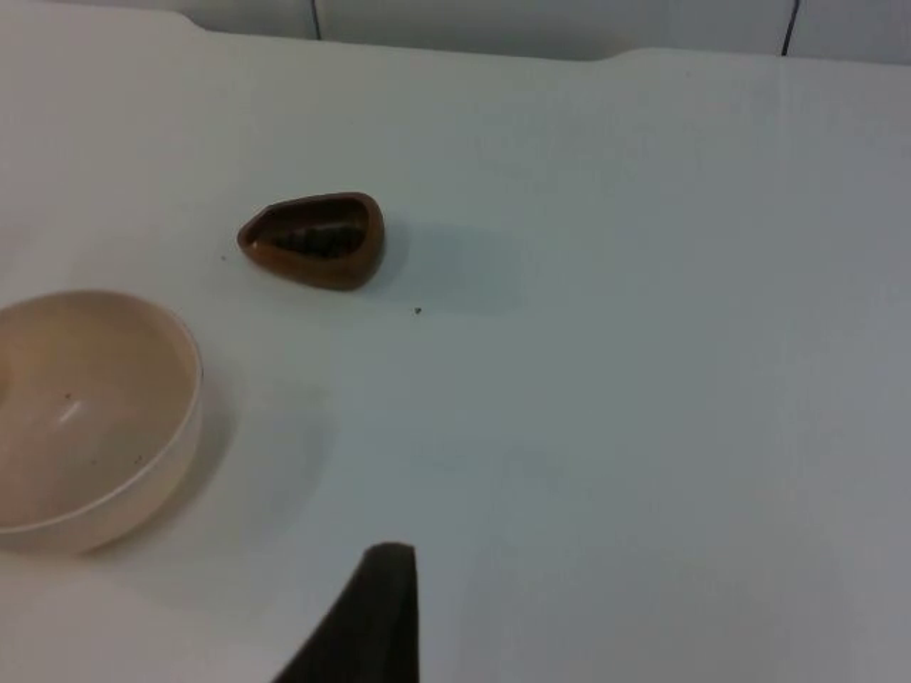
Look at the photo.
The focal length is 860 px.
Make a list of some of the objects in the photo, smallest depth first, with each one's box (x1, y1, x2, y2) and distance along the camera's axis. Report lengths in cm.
- beige bowl: [0, 292, 202, 552]; 49.4 cm
- small brown wooden bowl: [238, 192, 384, 290]; 57.3 cm

